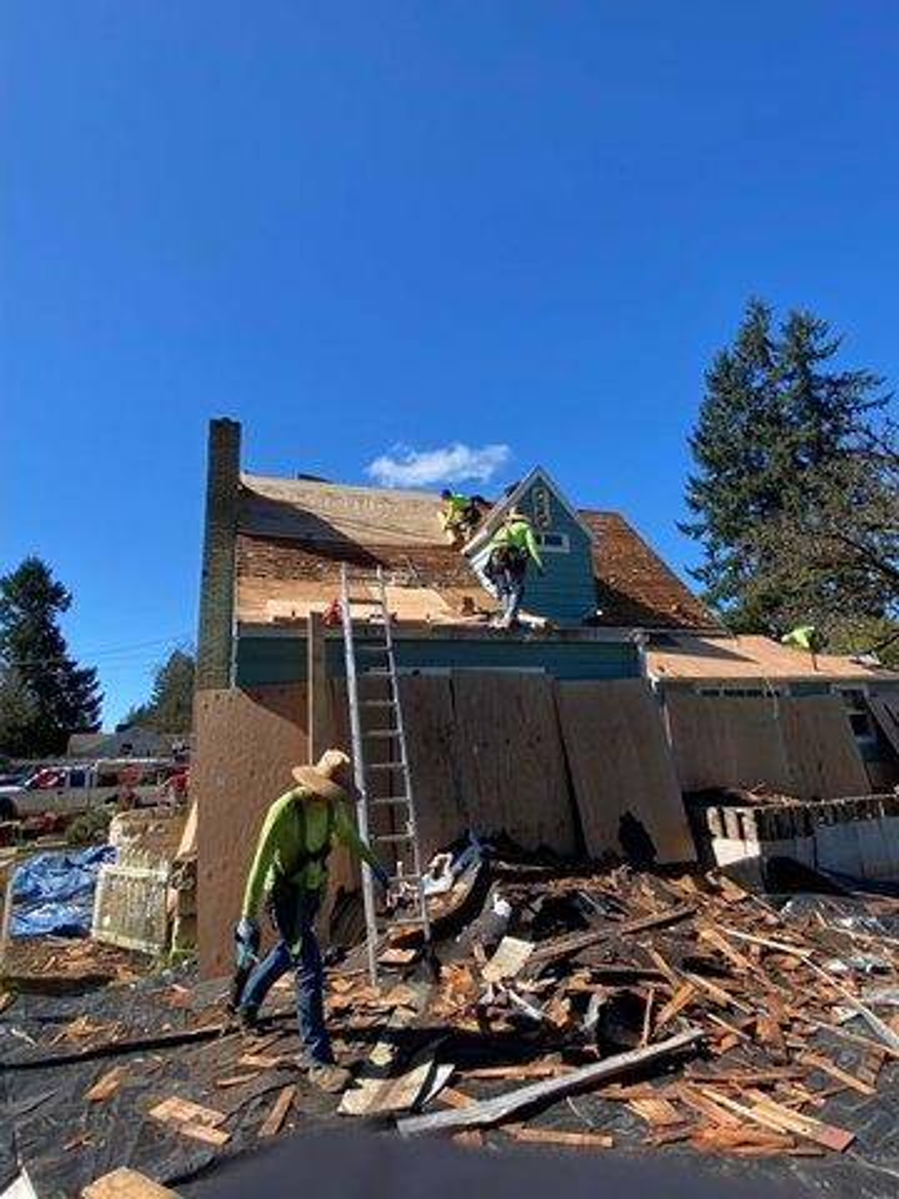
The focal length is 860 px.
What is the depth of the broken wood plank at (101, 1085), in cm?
566.2
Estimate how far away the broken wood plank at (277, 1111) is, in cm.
499.2
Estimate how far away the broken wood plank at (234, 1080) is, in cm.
543.8
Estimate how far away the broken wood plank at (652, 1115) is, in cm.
488.5
